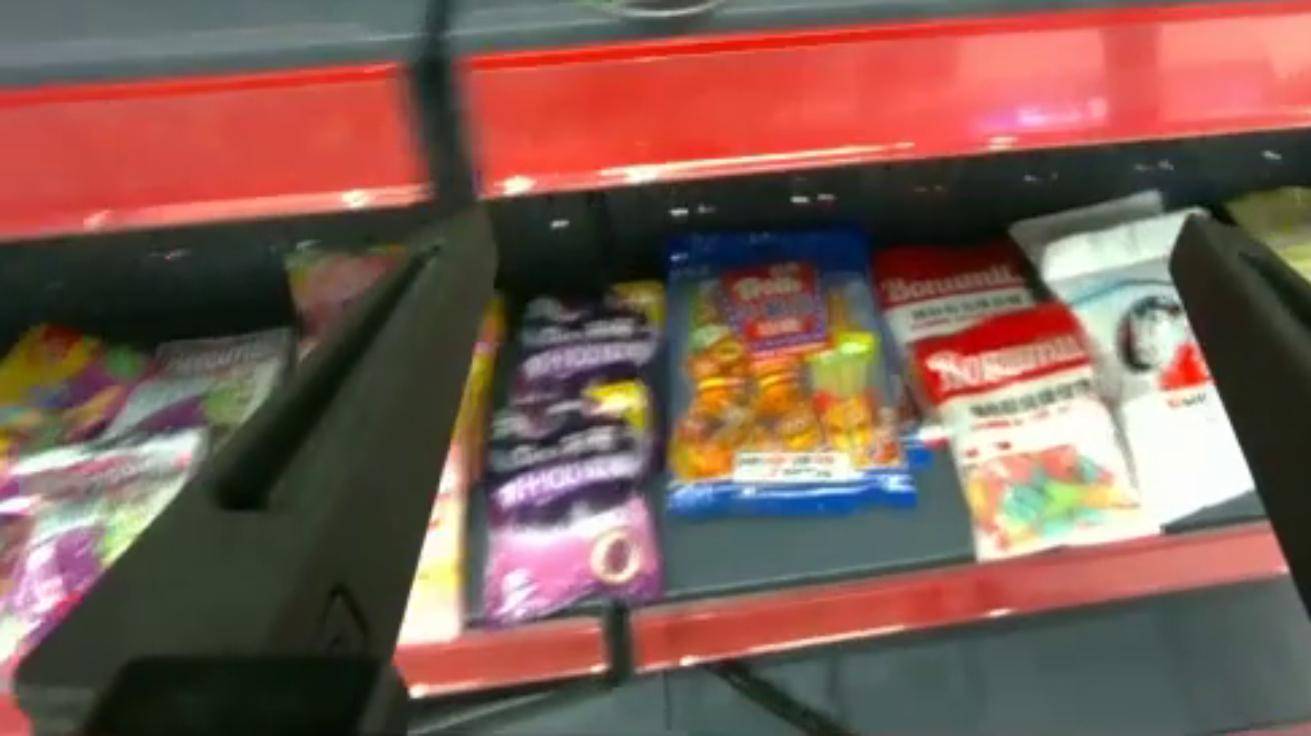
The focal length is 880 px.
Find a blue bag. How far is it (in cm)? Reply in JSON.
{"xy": [775, 365], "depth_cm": 61.4}
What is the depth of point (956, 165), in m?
0.698
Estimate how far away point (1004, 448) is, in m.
0.591
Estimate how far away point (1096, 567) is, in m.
0.576
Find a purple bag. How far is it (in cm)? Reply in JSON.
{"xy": [573, 454], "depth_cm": 58.8}
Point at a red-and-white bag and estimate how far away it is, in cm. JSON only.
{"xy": [1018, 389], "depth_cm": 60.4}
